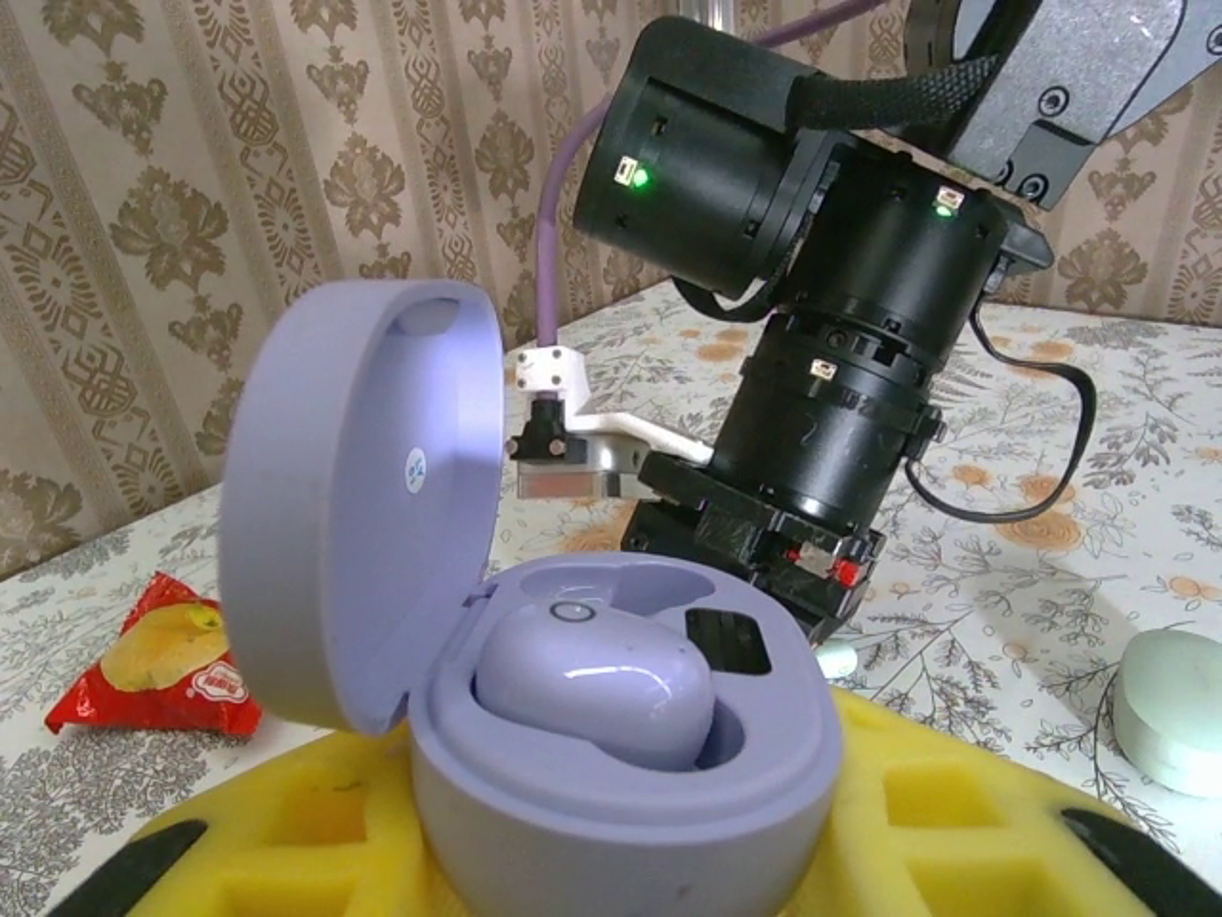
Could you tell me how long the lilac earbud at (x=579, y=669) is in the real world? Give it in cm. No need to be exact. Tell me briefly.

Roughly 2 centimeters.

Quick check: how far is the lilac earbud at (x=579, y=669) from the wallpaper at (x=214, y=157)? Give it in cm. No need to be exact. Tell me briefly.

Somewhere around 52 centimeters.

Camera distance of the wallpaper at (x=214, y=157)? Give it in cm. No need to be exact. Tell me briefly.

47 centimeters, roughly.

